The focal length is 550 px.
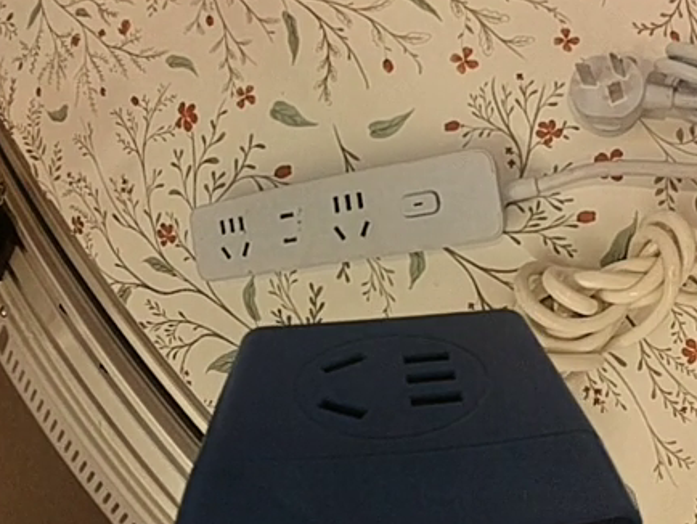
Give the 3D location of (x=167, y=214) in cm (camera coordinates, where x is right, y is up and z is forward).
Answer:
(-11.9, 3.1, 34.8)

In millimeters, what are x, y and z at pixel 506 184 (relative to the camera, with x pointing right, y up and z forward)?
(79, 39, 266)

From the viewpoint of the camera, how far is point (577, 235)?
256 mm

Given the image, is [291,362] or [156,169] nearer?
[291,362]

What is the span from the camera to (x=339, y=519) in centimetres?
6.1

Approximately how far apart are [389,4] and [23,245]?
35.4 cm

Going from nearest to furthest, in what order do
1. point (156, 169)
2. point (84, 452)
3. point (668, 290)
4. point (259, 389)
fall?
1. point (259, 389)
2. point (668, 290)
3. point (156, 169)
4. point (84, 452)

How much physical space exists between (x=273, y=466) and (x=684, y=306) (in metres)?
0.243

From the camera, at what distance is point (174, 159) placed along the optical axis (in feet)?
1.124

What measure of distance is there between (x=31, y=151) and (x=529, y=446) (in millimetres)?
457

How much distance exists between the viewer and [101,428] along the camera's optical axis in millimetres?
394

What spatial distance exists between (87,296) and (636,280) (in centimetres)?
36.9

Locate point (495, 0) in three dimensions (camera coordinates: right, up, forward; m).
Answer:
(0.075, 0.138, 0.259)

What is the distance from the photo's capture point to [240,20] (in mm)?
317

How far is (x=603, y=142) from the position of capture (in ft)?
0.808

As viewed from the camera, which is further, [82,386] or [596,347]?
[82,386]

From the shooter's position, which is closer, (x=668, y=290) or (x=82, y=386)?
(x=668, y=290)

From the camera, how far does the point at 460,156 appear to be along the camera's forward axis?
248 millimetres

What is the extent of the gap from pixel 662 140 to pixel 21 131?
0.471m

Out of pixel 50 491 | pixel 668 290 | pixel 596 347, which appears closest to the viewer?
pixel 668 290

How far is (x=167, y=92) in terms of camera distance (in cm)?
34.1

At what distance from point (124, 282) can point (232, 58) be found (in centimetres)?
17.0

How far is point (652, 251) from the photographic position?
0.220m
